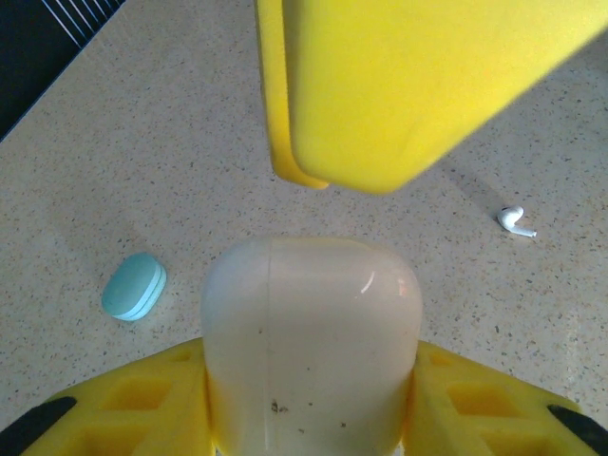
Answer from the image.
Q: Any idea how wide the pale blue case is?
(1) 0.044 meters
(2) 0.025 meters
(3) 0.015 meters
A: 1
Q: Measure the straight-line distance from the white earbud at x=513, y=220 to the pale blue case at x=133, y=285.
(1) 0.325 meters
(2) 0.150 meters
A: 1
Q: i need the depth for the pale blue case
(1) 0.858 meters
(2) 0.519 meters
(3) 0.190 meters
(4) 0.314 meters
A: 4
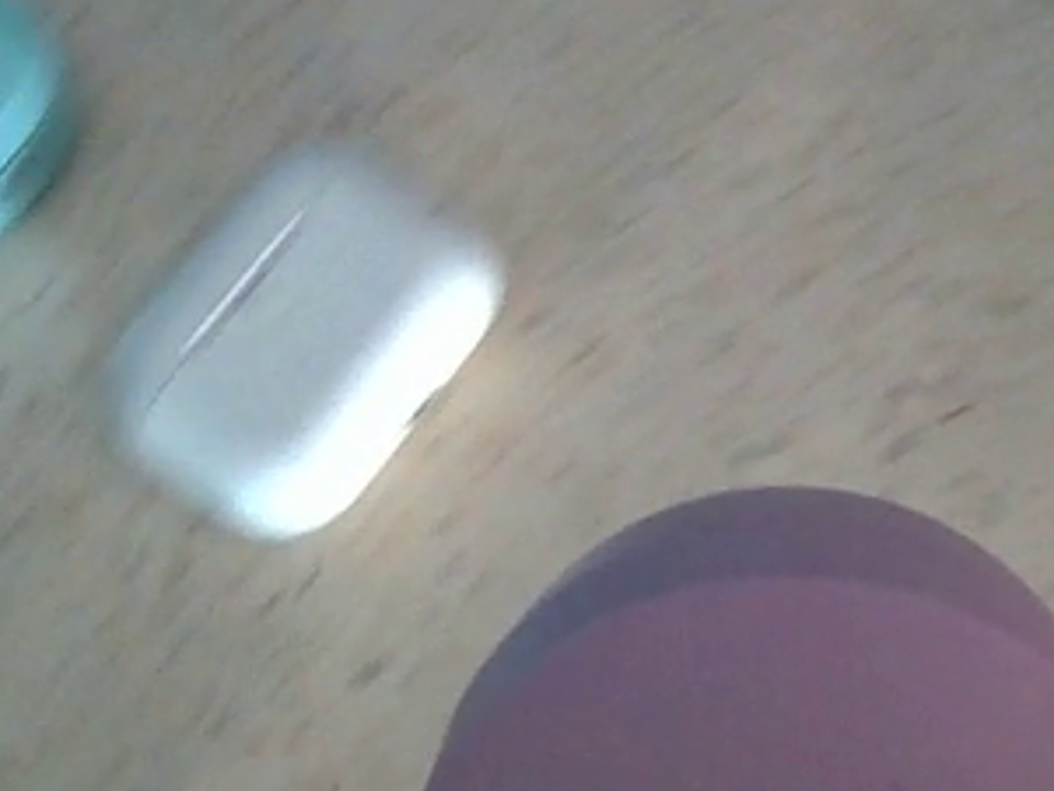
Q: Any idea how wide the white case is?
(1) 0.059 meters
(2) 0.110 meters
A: 1
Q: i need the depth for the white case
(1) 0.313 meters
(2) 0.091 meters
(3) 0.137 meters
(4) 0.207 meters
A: 4
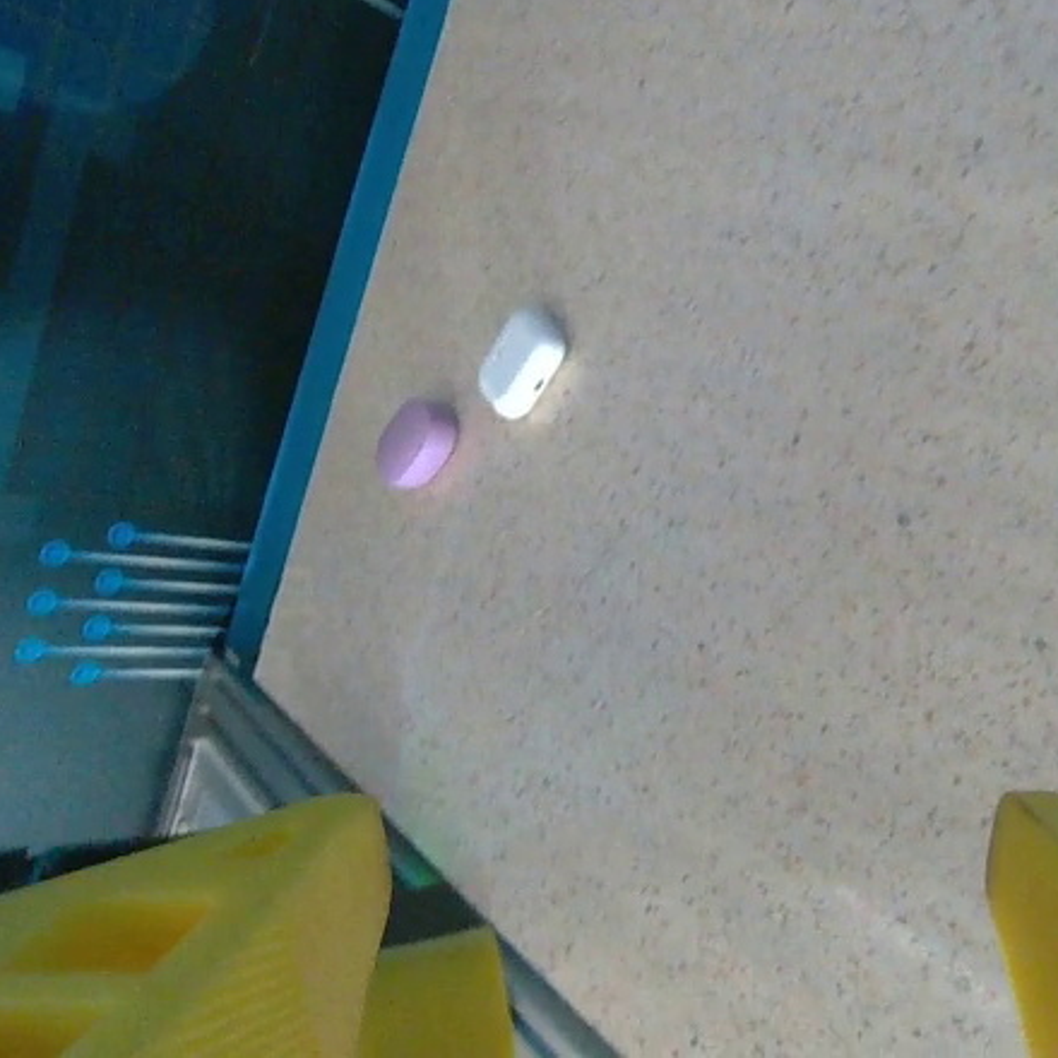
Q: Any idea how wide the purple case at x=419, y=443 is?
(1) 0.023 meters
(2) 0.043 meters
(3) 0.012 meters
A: 2
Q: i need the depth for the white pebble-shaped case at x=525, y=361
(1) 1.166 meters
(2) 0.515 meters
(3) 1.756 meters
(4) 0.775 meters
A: 2
